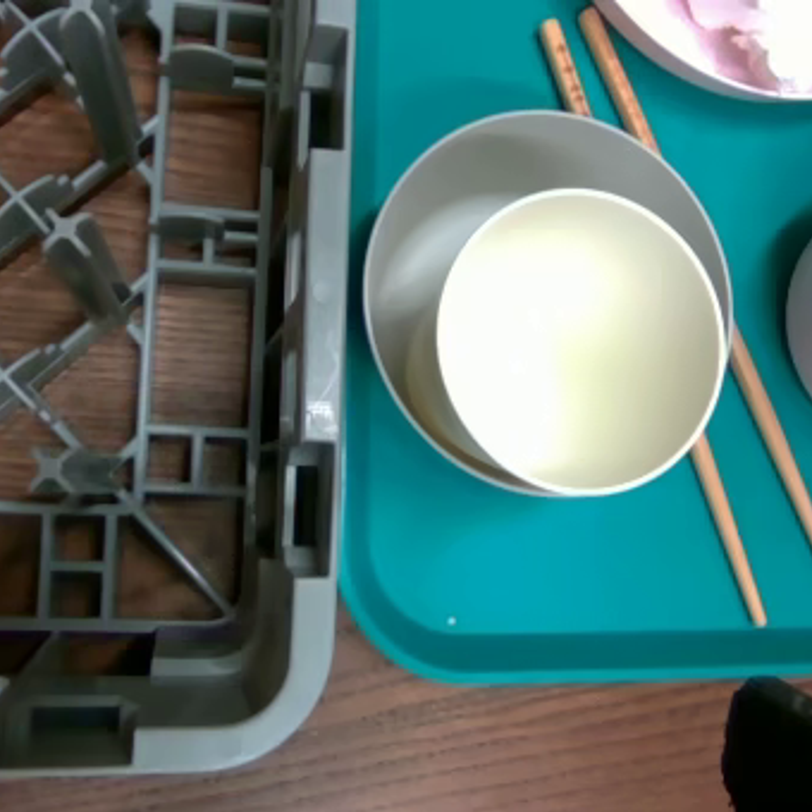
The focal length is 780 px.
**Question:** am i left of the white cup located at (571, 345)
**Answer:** Yes

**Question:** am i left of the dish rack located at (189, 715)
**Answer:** No

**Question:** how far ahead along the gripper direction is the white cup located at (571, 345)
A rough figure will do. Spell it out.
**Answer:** Eleven centimetres

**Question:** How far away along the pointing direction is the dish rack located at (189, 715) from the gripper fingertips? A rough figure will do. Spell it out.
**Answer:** Five centimetres

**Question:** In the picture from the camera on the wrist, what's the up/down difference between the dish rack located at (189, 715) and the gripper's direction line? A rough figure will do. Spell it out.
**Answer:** Six centimetres down

